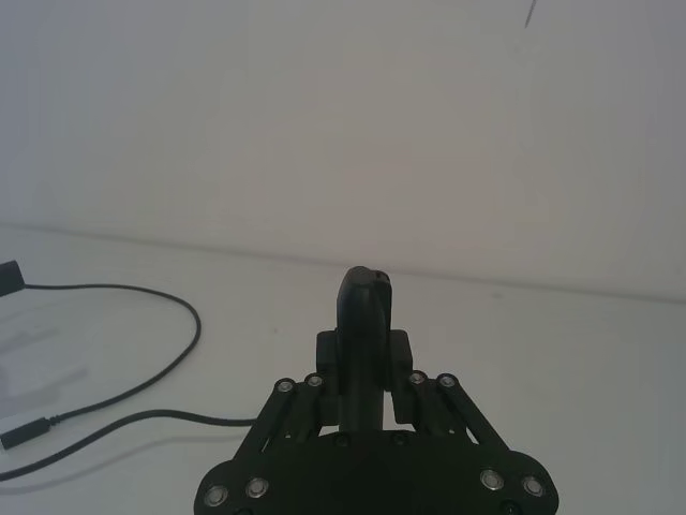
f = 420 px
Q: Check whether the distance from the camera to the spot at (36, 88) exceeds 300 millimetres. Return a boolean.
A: true
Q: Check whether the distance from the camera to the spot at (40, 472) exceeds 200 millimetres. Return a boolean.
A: true
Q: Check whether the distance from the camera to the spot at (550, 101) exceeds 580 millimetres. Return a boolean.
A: false
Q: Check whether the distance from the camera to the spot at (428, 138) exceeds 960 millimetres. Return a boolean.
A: false
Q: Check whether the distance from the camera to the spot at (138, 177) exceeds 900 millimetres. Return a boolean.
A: false
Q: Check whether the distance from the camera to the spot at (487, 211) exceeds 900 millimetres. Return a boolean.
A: false
